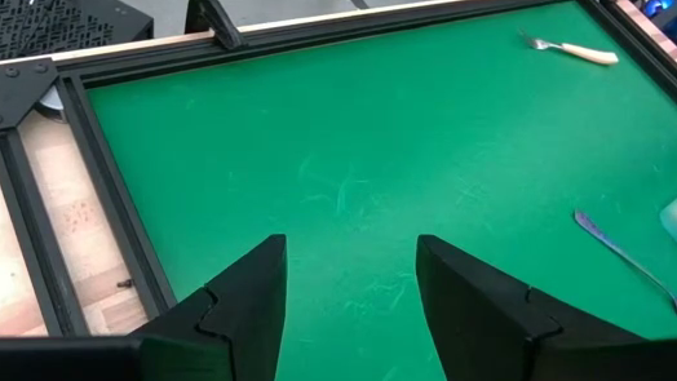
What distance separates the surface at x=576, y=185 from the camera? 52.3 cm.
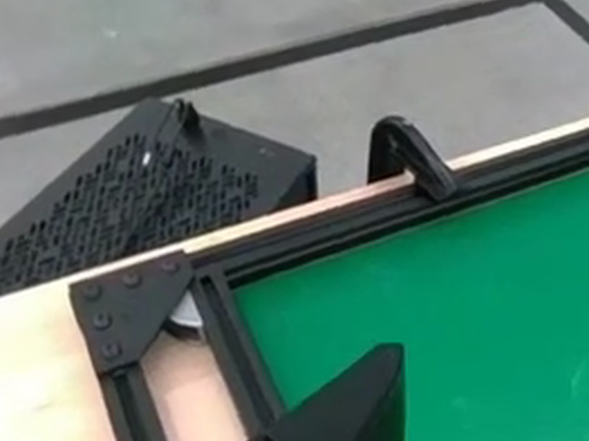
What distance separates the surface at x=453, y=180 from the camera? 45.2 cm.
